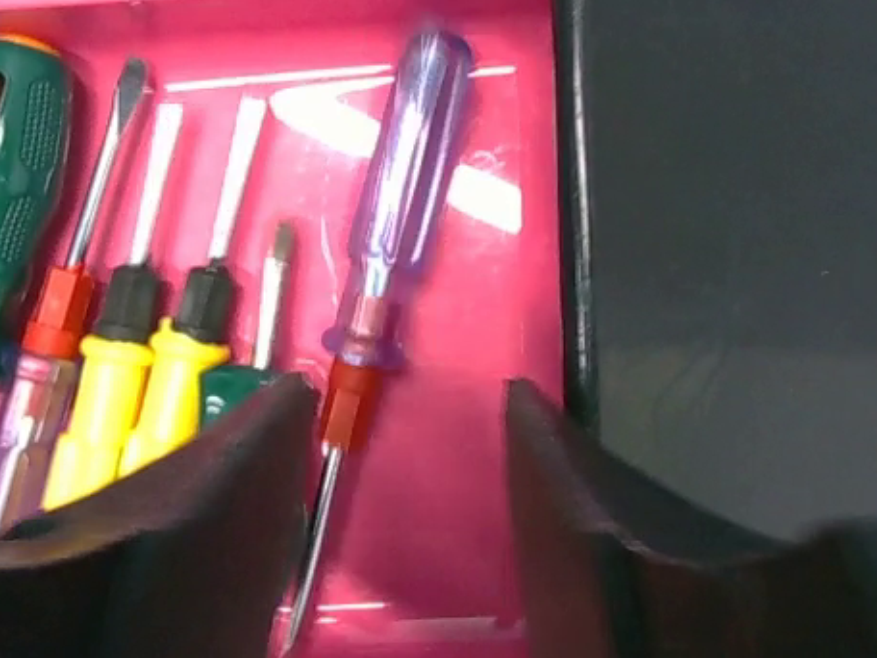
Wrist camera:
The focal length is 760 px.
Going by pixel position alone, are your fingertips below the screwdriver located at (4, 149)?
yes
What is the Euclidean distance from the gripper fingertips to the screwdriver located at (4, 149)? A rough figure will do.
about 113 millimeters
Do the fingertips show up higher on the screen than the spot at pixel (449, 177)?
no
